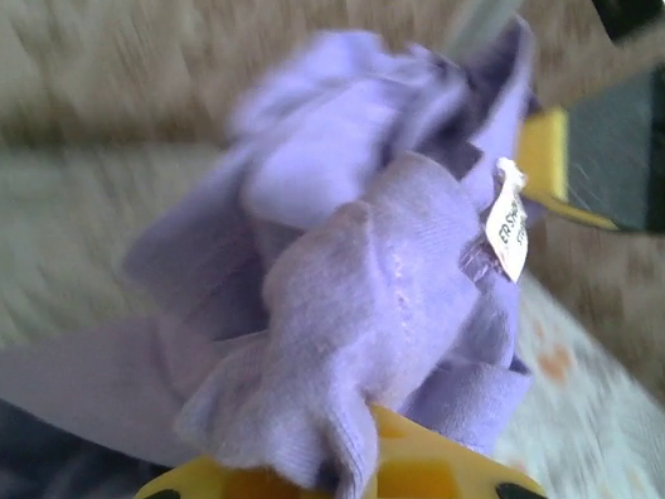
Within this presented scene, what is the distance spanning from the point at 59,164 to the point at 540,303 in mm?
584

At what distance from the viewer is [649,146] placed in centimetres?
18.4

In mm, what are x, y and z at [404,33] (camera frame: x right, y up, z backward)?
(97, 291, -660)

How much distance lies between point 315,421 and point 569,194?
157 millimetres

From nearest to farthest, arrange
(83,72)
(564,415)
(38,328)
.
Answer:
1. (38,328)
2. (83,72)
3. (564,415)

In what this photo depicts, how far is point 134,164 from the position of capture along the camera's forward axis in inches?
18.46

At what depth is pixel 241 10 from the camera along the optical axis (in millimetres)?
473

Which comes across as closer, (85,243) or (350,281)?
(350,281)

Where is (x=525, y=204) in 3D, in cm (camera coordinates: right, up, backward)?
(8.1, 1.9, -20.5)

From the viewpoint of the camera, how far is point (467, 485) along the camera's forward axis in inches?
2.50

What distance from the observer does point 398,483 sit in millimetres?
71

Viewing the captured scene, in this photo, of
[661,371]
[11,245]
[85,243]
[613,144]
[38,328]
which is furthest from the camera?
[661,371]

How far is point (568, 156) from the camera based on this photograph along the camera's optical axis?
18.2 centimetres

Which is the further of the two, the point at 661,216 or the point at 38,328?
the point at 38,328

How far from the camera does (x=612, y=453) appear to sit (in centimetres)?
50.3

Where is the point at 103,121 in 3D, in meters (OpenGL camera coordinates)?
(-0.219, 0.122, -0.466)

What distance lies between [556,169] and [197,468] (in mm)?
164

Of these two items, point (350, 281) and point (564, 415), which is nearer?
point (350, 281)

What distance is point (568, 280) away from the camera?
0.717 metres

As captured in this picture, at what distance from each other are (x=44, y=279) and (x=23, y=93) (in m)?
0.167

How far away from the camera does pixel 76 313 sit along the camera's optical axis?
334 millimetres

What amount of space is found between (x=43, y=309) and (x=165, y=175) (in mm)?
193
